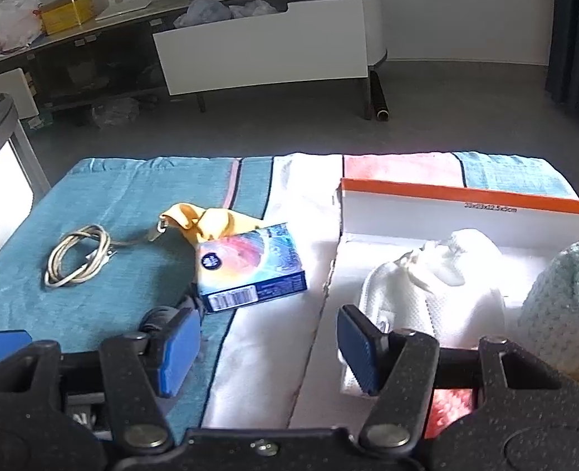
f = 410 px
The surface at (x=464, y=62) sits one hundred thirty-five centimetres from the camera.
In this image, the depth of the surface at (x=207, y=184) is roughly thirty-nine centimetres.
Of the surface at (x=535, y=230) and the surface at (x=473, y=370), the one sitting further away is the surface at (x=535, y=230).
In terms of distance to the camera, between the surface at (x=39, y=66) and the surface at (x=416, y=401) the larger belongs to the surface at (x=39, y=66).
